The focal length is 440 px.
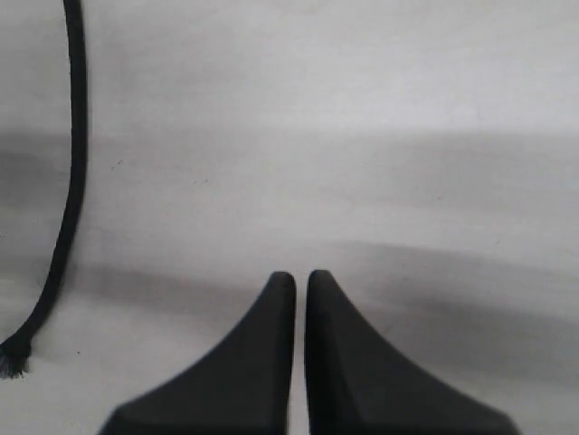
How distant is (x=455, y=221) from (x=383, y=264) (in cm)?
3.2

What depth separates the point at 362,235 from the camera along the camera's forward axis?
18.1cm

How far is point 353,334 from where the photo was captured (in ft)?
0.27

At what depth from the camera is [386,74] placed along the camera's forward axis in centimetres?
17.2

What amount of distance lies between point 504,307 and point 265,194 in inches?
4.05

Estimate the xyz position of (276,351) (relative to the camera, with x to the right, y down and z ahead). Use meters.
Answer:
(-0.002, 0.026, 0.076)

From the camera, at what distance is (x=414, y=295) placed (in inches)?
6.96

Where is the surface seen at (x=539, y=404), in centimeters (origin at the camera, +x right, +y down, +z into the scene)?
(9.2, 7.5, 16.5)

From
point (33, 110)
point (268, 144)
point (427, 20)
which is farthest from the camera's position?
point (33, 110)

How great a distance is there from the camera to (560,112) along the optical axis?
15.4 centimetres

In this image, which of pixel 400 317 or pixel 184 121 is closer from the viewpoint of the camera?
pixel 400 317

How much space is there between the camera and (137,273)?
222 mm

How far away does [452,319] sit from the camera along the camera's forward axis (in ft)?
0.57

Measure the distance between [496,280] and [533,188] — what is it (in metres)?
0.04

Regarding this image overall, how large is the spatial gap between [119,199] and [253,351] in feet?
0.55

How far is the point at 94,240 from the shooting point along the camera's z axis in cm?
22.9

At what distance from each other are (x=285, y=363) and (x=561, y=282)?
0.13 metres

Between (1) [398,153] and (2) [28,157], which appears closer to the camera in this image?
(1) [398,153]

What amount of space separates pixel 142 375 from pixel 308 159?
0.461 feet

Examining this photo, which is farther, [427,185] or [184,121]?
[184,121]

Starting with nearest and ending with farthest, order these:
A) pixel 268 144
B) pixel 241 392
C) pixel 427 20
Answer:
pixel 241 392
pixel 427 20
pixel 268 144

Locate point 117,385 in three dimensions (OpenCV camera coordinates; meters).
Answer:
(-0.089, 0.097, 0.235)

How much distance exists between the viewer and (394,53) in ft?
0.56
